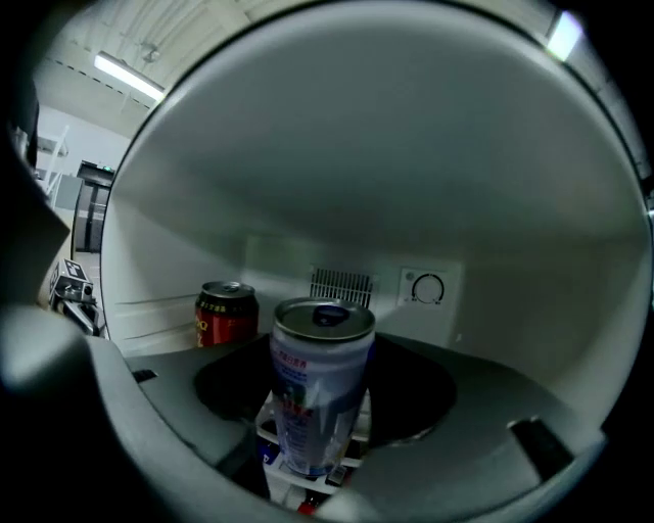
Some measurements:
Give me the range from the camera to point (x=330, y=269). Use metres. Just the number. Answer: 0.224
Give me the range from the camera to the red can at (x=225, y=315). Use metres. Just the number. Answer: 0.119
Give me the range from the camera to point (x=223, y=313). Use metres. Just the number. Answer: 0.119
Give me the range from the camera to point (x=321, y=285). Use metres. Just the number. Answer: 0.228
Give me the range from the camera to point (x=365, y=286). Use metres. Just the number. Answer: 0.211
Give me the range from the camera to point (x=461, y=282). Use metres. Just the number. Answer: 0.172
